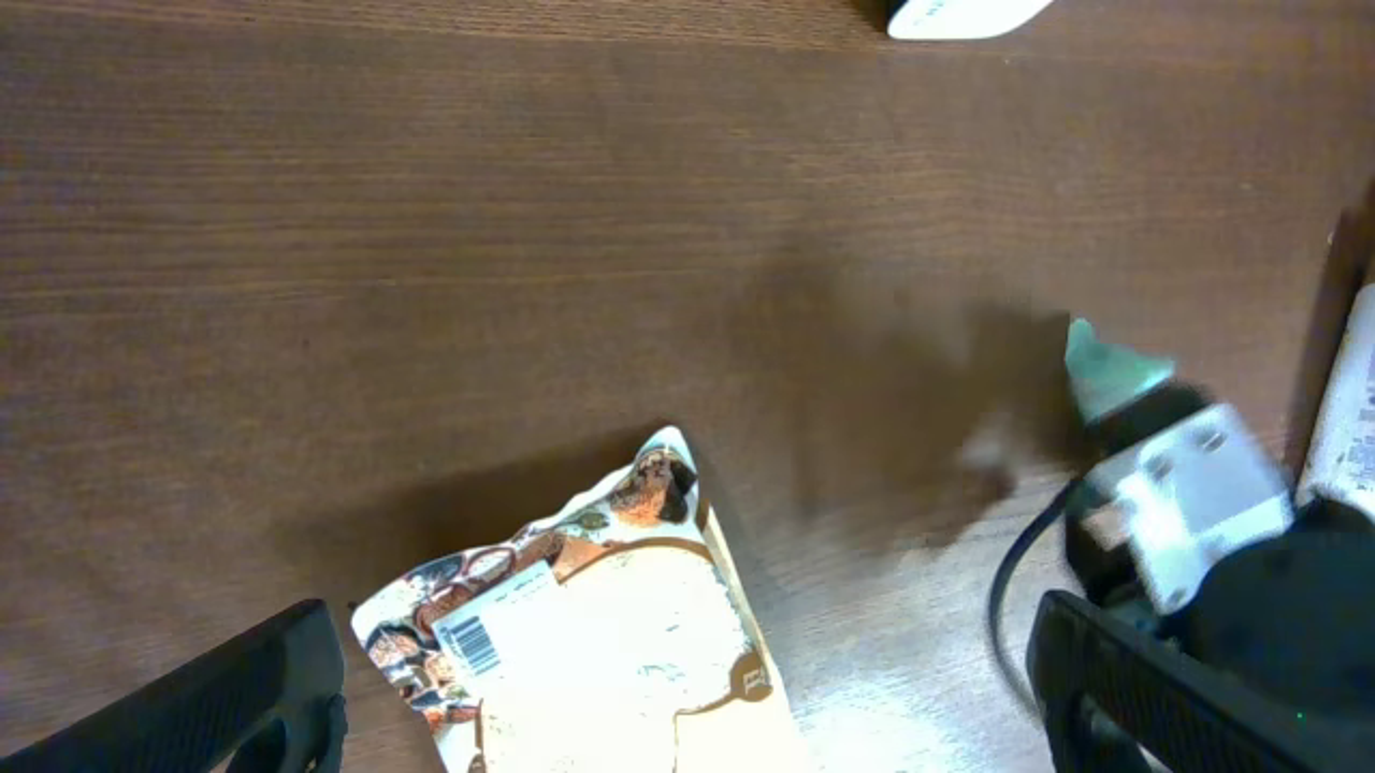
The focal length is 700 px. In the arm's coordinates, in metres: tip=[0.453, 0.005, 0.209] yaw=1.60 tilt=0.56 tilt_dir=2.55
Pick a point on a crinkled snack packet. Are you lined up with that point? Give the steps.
Crinkled snack packet: pixel (566, 643)
Spot straight below the gripper: (513, 459)
Error right in the picture ≈ 0.019 m
Error up in the picture ≈ -0.074 m
Picture right, in the arm's axes = (cos(yaw), sin(yaw)) = (cos(1.60), sin(1.60)) = (-0.029, 1.000)
Picture up, in the arm's axes = (-sin(yaw), cos(yaw)) = (-1.000, -0.029)
Move = error right × picture right + error up × picture up = 0.019 × (-0.029, 1.000) + (-0.074) × (-1.000, -0.029) = (0.073, 0.021) m
New position = tip + move = (0.453, 0.005) + (0.073, 0.021) = (0.526, 0.026) m
Length of the move = √(0.073² + 0.021²) = 0.076 m
Lined up (within 0.02 m)? 0.076 ≥ 0.02, so no
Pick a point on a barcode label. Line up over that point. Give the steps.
Barcode label: pixel (469, 640)
Spot straight below the gripper: (513, 459)
Error right in the picture ≈ -0.020 m
Error up in the picture ≈ -0.067 m
Picture right, in the arm's axes = (cos(yaw), sin(yaw)) = (cos(1.60), sin(1.60)) = (-0.029, 1.000)
Picture up, in the arm's axes = (-sin(yaw), cos(yaw)) = (-1.000, -0.029)
Move = error right × picture right + error up × picture up = -0.020 × (-0.029, 1.000) + (-0.067) × (-1.000, -0.029) = (0.068, -0.018) m
New position = tip + move = (0.453, 0.005) + (0.068, -0.018) = (0.521, -0.013) m
Length of the move = √(0.068² + (-0.018)²) = 0.070 m
Lined up already (within 0.02 m)? 0.070 ≥ 0.02, so no
